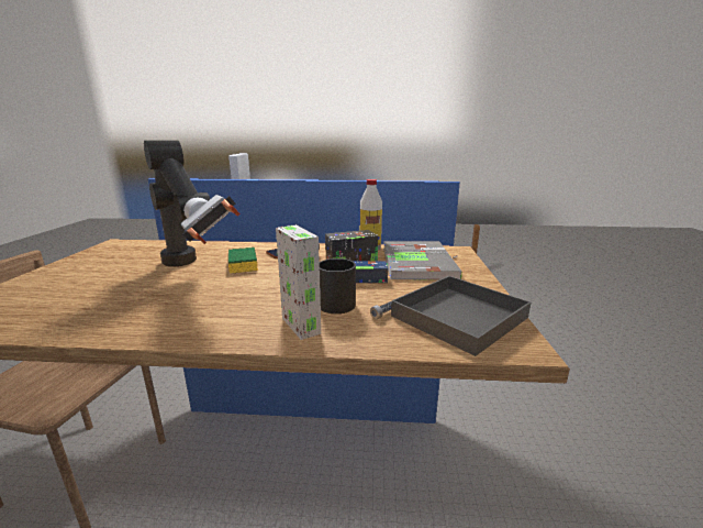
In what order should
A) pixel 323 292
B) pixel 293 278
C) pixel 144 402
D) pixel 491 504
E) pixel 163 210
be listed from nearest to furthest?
pixel 293 278, pixel 323 292, pixel 163 210, pixel 491 504, pixel 144 402

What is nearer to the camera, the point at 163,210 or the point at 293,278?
the point at 293,278

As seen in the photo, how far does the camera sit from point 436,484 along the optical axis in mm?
1401

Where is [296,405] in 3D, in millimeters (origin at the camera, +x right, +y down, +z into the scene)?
(-261, 665, 1711)

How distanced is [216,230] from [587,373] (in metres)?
2.098

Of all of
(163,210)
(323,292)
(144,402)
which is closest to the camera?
(323,292)

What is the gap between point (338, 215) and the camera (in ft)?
4.551

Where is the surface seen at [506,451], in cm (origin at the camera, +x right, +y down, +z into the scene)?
(66.2, 79.8, 154.7)

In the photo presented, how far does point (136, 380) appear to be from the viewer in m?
1.990

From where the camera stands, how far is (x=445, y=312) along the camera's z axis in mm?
697

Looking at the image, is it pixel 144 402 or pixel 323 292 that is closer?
pixel 323 292

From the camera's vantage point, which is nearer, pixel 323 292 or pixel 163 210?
pixel 323 292

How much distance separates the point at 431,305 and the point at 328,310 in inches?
8.08

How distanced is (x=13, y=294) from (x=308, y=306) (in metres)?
0.682

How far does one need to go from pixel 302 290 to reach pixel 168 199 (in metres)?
0.523

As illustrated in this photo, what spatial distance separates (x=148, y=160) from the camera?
0.840m

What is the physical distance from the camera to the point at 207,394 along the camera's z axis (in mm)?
1723

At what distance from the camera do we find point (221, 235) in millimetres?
1447

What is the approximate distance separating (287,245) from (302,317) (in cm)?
12.0

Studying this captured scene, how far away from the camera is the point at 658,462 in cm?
149.6

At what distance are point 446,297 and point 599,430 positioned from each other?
146.2 centimetres

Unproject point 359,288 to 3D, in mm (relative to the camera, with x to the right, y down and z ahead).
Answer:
(18, 55, 812)

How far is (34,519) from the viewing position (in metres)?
1.273
